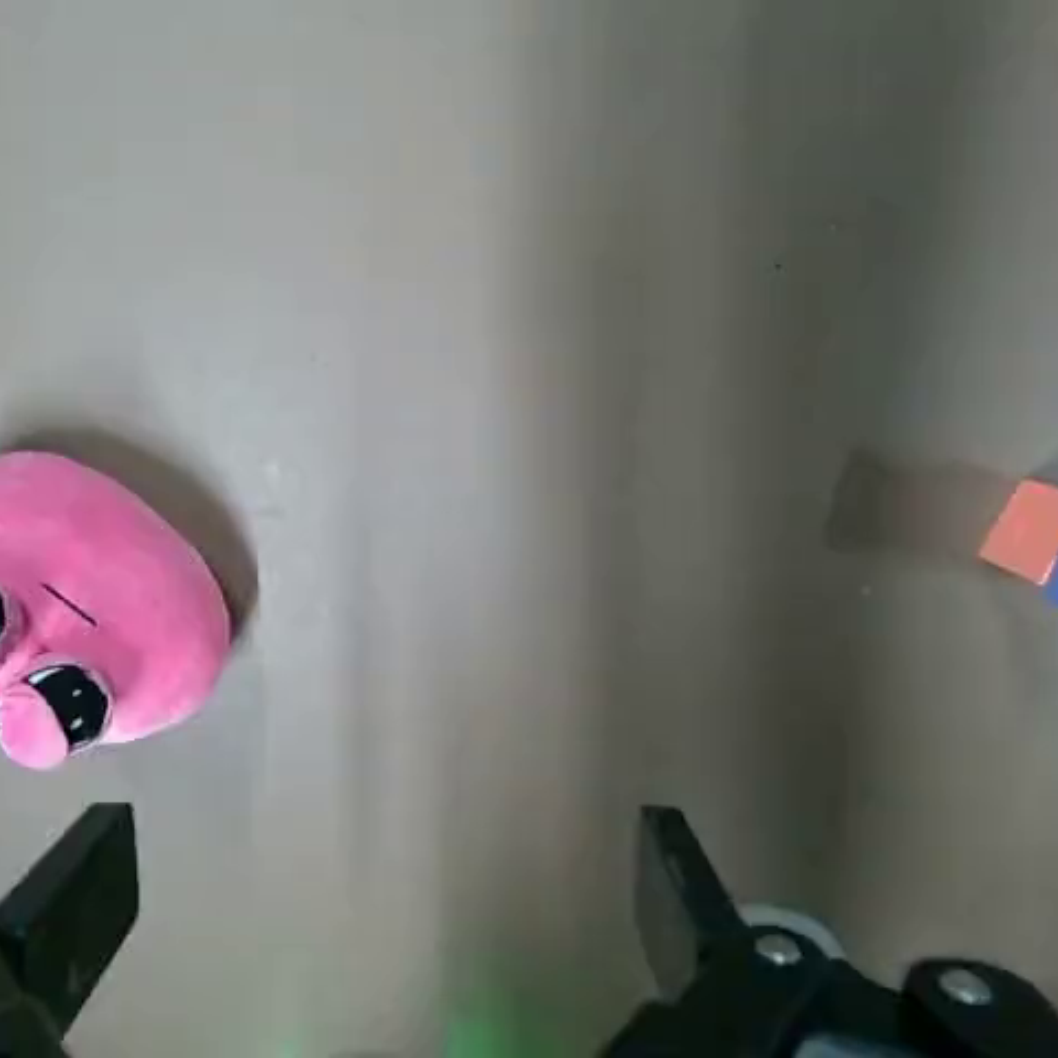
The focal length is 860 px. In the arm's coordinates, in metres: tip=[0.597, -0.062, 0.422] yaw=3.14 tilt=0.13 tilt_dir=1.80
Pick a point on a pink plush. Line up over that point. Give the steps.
Pink plush: pixel (69, 616)
Spot straight below the gripper: (416, 453)
Offset right in the image ≈ -0.184 m
Offset up in the image ≈ -0.063 m
Image right, in the arm's axes = (cos(yaw), sin(yaw)) = (cos(3.14), sin(3.14)) = (-1.000, 0.002)
Image up, in the arm's axes = (-sin(yaw), cos(yaw)) = (-0.002, -1.000)
Move = offset right * image right + offset up * image up = -0.184 * (-1.000, 0.002) + (-0.063) * (-0.002, -1.000) = (0.184, 0.063) m
Target = tip + move = (0.597, -0.062) + (0.184, 0.063) = (0.781, 0.001) m
Distance to move = sqrt(0.184^2 + 0.063^2) = 0.194 m
Lined up before moving (within 0.02 m)? 0.194 >= 0.02, so no
